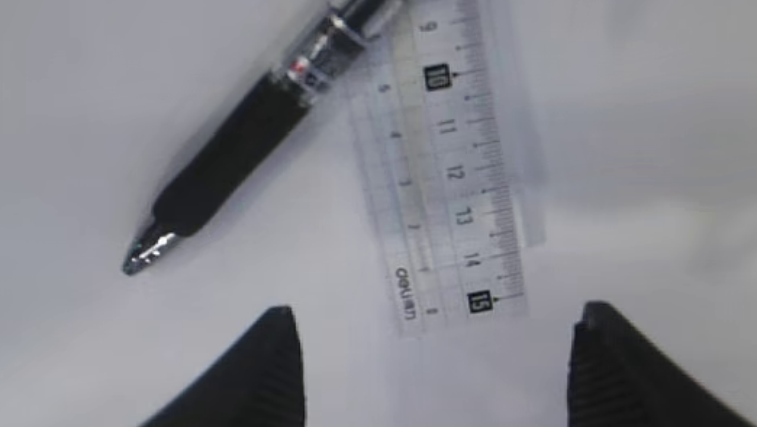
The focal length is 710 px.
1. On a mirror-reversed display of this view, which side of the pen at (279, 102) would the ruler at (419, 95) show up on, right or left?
Left.
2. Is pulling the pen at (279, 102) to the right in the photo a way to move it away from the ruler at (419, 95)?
No.
